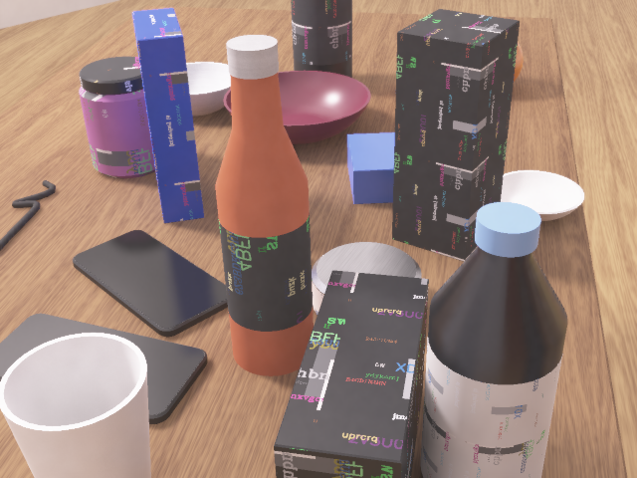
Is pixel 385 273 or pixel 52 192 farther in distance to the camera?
pixel 52 192

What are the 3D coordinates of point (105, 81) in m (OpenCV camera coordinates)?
(-0.207, -0.153, 0.775)

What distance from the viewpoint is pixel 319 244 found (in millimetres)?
712

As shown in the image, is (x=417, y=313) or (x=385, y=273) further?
(x=385, y=273)

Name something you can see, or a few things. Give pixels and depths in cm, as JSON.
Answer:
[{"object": "bottle", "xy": [493, 356], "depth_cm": 38.2}, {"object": "phone", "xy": [153, 282], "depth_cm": 65.4}]

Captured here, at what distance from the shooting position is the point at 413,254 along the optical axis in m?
0.69

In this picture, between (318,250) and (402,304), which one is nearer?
(402,304)

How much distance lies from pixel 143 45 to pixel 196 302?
218 mm

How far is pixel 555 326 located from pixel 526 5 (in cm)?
401.3

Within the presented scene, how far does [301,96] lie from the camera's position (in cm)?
97.0

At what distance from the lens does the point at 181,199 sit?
0.74 meters

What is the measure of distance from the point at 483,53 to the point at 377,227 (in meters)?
0.20

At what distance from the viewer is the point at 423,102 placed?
63.2 cm

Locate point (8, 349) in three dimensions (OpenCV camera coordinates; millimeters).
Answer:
(-227, 81, 585)

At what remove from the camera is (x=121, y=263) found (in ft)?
2.23

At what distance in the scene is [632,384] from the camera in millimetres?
1675

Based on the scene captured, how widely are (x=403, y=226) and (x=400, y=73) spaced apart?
0.456ft

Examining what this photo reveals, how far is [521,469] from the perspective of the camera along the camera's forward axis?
1.394 ft
